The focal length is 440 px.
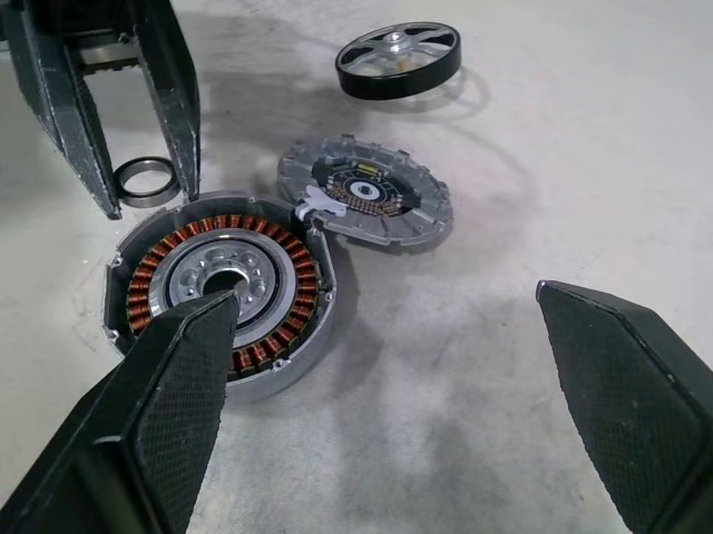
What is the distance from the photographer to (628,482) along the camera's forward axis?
6.9 centimetres

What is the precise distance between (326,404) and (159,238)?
0.344 ft

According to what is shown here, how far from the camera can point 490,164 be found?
10.29 inches

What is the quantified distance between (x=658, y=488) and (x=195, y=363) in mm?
75

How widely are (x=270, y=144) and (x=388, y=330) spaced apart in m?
0.144

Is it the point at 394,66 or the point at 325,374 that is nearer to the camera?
the point at 325,374

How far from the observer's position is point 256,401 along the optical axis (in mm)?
179

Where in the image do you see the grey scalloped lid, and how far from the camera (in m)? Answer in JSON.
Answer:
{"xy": [368, 201], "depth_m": 0.225}

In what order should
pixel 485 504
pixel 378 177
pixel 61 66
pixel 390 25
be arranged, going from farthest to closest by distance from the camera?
pixel 390 25
pixel 378 177
pixel 485 504
pixel 61 66

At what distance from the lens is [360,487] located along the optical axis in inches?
6.37

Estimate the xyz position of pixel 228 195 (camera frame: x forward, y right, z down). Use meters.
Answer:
(0.205, -0.057, -0.033)

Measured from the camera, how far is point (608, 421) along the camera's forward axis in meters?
0.075

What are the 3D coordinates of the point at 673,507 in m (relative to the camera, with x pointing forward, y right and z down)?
(0.061, 0.045, 0.034)

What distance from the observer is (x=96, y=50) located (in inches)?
5.68

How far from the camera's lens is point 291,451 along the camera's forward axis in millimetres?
169

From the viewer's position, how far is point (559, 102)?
297mm

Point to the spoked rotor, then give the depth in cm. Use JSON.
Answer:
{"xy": [398, 59], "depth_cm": 30.6}

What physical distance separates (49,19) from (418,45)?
0.231 meters

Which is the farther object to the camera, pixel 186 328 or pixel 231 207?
pixel 231 207
